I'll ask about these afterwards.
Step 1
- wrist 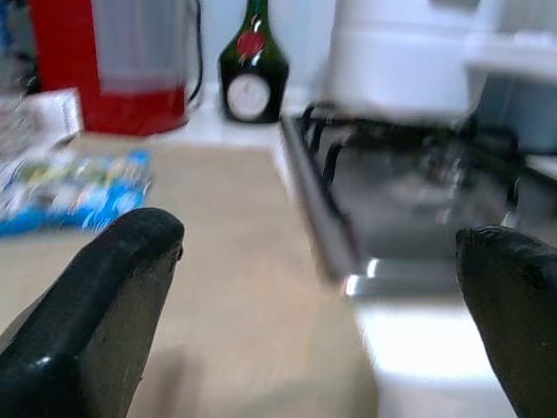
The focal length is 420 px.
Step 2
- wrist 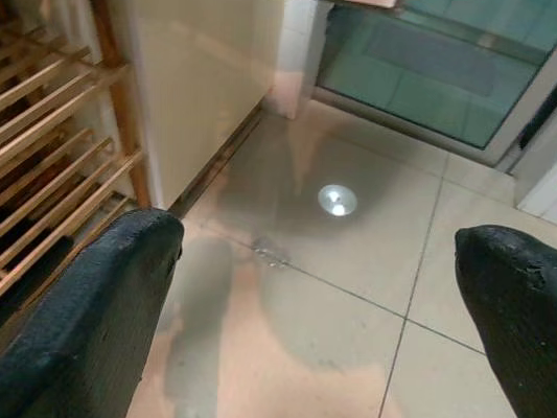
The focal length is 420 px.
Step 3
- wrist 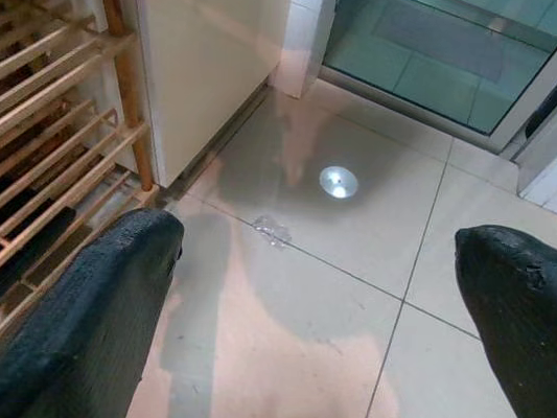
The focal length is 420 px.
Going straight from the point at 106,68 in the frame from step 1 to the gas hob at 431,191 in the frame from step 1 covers 36 cm.
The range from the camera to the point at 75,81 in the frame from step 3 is 58 cm.
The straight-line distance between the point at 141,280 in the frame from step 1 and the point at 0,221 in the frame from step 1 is 22 cm.
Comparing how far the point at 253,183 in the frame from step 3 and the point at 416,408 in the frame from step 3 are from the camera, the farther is the point at 253,183 in the frame from step 3.
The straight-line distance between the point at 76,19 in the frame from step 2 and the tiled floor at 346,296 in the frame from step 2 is 70 cm.
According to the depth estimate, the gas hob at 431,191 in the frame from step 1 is 35 cm from the camera.
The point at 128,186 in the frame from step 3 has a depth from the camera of 88 cm.
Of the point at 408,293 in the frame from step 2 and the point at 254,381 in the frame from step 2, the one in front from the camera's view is the point at 254,381 in the frame from step 2.
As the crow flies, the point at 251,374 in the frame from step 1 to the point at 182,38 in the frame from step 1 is 46 cm.
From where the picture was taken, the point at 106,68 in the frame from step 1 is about 46 cm away.
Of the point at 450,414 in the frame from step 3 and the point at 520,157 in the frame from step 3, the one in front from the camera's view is the point at 450,414 in the frame from step 3.
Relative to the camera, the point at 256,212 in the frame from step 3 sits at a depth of 99 cm.
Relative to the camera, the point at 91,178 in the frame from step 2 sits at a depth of 73 cm.
